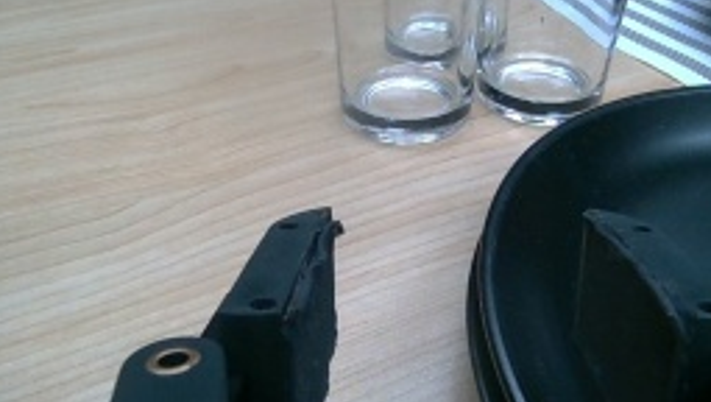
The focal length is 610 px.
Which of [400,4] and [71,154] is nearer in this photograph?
[400,4]

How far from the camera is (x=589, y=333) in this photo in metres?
0.092

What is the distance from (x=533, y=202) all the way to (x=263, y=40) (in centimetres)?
22.0

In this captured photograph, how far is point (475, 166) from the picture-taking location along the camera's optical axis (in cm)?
23.9

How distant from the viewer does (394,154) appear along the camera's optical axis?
24.7 centimetres

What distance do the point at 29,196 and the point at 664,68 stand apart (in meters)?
0.295

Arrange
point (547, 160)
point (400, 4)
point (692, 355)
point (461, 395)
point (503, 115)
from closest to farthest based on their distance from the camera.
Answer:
1. point (692, 355)
2. point (461, 395)
3. point (547, 160)
4. point (400, 4)
5. point (503, 115)

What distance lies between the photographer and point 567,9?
229mm

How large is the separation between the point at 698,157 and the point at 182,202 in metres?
0.183

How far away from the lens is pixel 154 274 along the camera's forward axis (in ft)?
0.646

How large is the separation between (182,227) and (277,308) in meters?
0.150

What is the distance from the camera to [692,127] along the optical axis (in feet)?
0.663

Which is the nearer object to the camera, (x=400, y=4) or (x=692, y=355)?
(x=692, y=355)

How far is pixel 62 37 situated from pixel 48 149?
120 millimetres

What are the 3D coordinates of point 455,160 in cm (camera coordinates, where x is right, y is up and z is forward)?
(4.1, 1.6, 24.2)

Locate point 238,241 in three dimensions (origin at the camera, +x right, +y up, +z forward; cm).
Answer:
(-3.9, -1.4, 20.8)

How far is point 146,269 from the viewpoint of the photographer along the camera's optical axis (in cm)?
19.9

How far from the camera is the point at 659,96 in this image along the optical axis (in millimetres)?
203

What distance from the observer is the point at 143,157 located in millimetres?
252

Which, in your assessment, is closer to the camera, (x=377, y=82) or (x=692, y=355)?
(x=692, y=355)

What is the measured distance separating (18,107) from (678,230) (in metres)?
0.280

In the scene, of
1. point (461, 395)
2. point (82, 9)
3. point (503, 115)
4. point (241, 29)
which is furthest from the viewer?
point (82, 9)

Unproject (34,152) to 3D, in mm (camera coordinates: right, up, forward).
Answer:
(-130, 20, 257)
